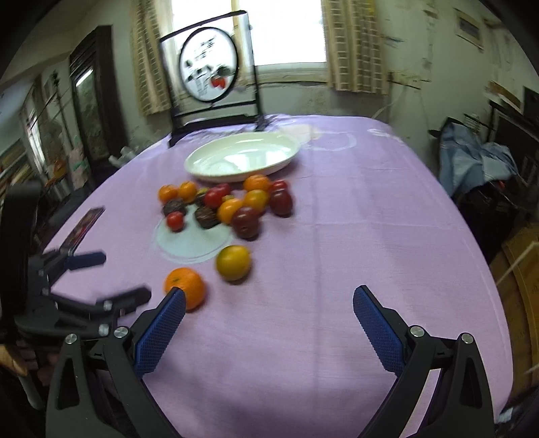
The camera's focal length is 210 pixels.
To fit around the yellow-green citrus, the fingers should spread 0.040 m.
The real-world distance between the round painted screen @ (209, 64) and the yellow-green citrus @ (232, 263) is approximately 0.676 m.
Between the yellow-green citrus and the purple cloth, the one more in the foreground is the yellow-green citrus.
